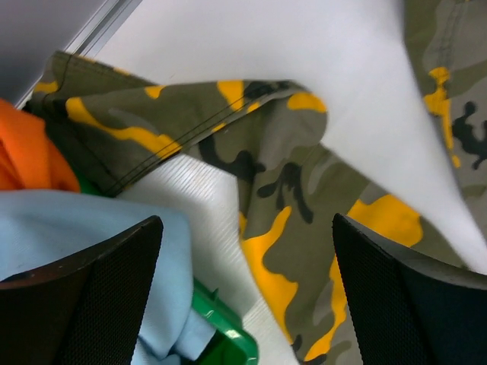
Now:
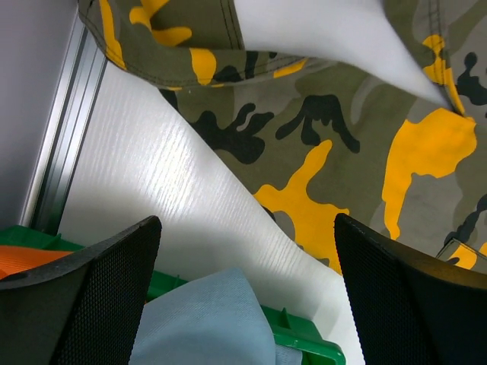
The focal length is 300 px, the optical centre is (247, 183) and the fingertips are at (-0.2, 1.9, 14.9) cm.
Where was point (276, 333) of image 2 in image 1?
[197, 296]
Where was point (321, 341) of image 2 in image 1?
[240, 328]
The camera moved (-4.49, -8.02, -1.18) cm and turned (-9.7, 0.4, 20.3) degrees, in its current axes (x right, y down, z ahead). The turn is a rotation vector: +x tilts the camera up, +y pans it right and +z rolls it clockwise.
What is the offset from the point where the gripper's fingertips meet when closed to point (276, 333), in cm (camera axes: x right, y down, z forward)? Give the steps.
Same point in image 1: (197, 296)
Lens distortion: small
Without the rotation = (197, 296) rotated by (9.7, -0.4, -20.3) degrees = (229, 252)
Disparity in y = 252 - 333 = -81 px
Pixels from centre = 252 - 183 = 69 px
Depth = (focal length * move down - pixels from centre * move ahead) / disparity = (300 * (-8.02) - 69 * (-1.18)) / (-81) = (-2406 - (-81.42)) / (-81) = -2324.58 / (-81) = 28.7 cm
Right of the camera = (x - centre x) * depth / focal length = (276 - 247) * 28.7 / 300 = 2.8 cm
Down from the camera = (y - centre y) * depth / focal length = (333 - 183) * 28.7 / 300 = 14.3 cm
Offset = (right, down, depth) - fingertips = (2.8, 14.3, 28.7) - (-0.2, 1.9, 14.9) = (3.0, 12.4, 13.8) cm
Would the fingertips close on that exact spot? no
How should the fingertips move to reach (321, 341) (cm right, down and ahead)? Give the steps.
Same point in image 1: (240, 328)
Lens distortion: small
Without the rotation = (240, 328) rotated by (9.7, -0.4, -20.3) degrees = (277, 265)
Disparity in y = 265 - 341 = -76 px
Pixels from centre = 265 - 183 = 82 px
Depth = (focal length * move down - pixels from centre * move ahead) / disparity = (300 * (-8.02) - 82 * (-1.18)) / (-76) = (-2406 - (-96.76)) / (-76) = -2309.24 / (-76) = 30.4 cm
Right of the camera: about 7.6 cm
Down from the camera: about 16.2 cm
Offset = (right, down, depth) - fingertips = (7.6, 16.2, 30.4) - (-0.2, 1.9, 14.9) = (7.8, 14.3, 15.5) cm
Would the fingertips close on that exact spot? no
